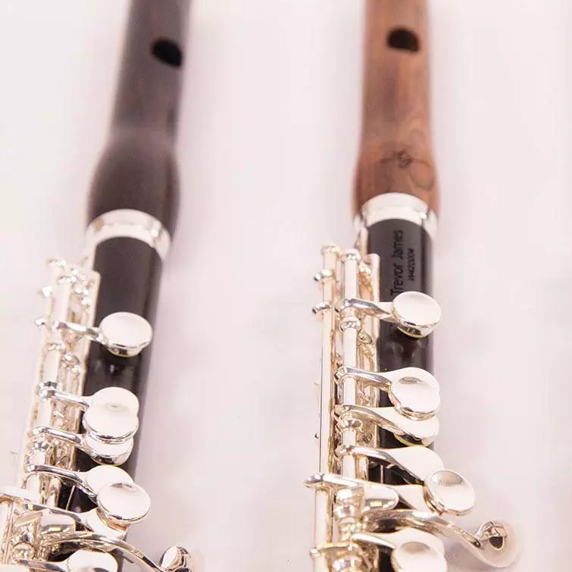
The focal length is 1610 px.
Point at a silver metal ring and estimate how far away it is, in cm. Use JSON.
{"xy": [126, 229], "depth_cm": 42.5}
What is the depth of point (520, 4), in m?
0.531
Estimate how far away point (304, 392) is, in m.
0.430
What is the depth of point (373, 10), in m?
0.478
